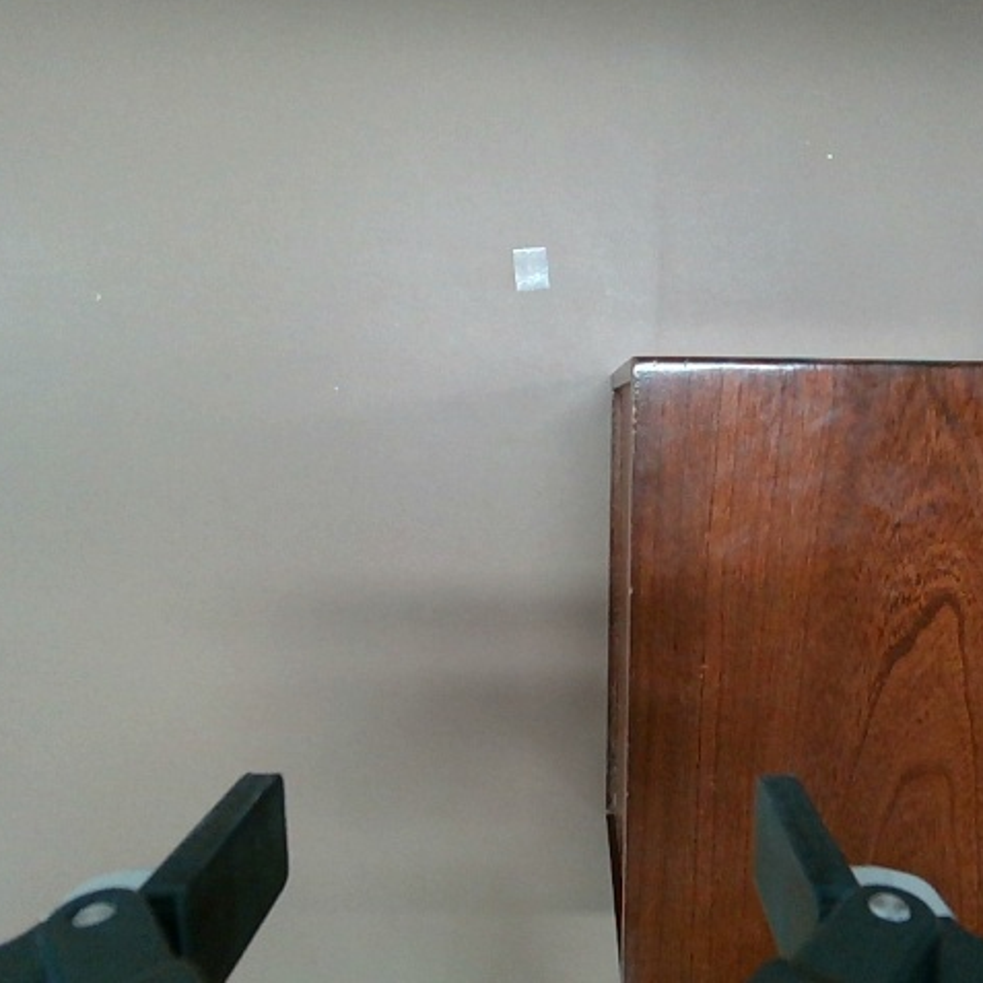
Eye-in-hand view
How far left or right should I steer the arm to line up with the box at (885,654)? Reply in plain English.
16.6 cm to the right to line up with the box at (885,654).
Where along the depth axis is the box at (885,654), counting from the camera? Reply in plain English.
Its depth is about 39.5 cm.
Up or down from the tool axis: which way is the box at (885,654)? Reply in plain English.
In gripper coordinates, pointing straight at the box at (885,654) requires the gripper to move down.
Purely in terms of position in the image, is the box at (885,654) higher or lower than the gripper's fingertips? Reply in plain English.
The box at (885,654) is higher in the image.
